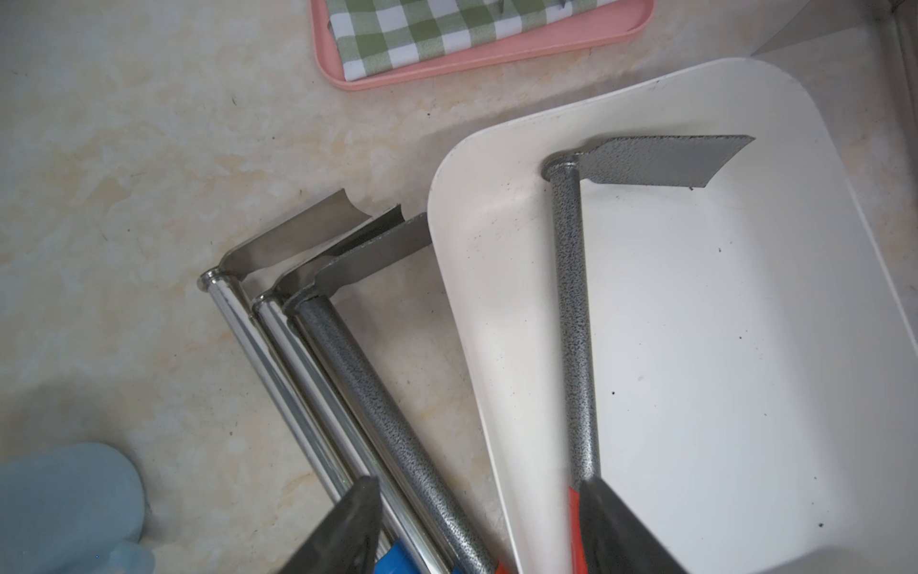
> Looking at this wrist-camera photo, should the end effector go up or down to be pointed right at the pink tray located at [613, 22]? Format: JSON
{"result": "up"}
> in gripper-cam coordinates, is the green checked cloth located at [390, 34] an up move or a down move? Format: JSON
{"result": "up"}
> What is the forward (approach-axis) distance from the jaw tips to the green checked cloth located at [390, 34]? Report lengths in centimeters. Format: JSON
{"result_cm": 28.1}
